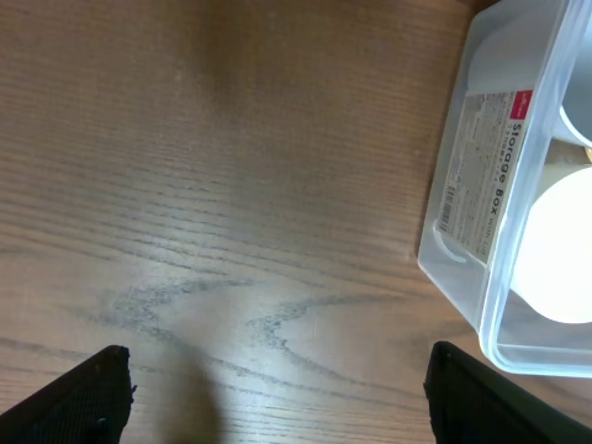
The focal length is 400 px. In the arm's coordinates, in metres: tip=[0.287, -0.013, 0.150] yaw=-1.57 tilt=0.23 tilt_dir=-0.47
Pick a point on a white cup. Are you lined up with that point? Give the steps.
White cup: at (590, 257)
Spot straight below the gripper: (241, 212)
Error right in the image ≈ 0.158 m
Error up in the image ≈ -0.002 m
Image right, in the arm's axes = (cos(yaw), sin(yaw)) = (cos(-1.57), sin(-1.57)) = (0.001, -1.000)
Image up, in the arm's axes = (-sin(yaw), cos(yaw)) = (1.000, 0.001)
Move = error right × image right + error up × image up = 0.158 × (0.001, -1.000) + (-0.002) × (1.000, 0.001) = (-0.002, -0.158) m
Target = tip + move = (0.287, -0.013) + (-0.002, -0.158) = (0.285, -0.171) m
Distance to move = √((-0.002)² + (-0.158)²) = 0.158 m
Lined up (within 0.02 m)? 0.158 ≥ 0.02, so no
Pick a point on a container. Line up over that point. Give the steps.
Container: at (527, 32)
Spot straight below the gripper: (241, 212)
Error right in the image ≈ 0.133 m
Error up in the image ≈ 0.099 m
Image right, in the arm's axes = (cos(yaw), sin(yaw)) = (cos(-1.57), sin(-1.57)) = (0.001, -1.000)
Image up, in the arm's axes = (-sin(yaw), cos(yaw)) = (1.000, 0.001)
Move = error right × image right + error up × image up = 0.133 × (0.001, -1.000) + 0.099 × (1.000, 0.001) = (0.099, -0.133) m
Target = tip + move = (0.287, -0.013) + (0.099, -0.133) = (0.386, -0.146) m
Distance to move = √(0.099² + (-0.133)²) = 0.166 m
Lined up already (within 0.02 m)? 0.166 ≥ 0.02, so no
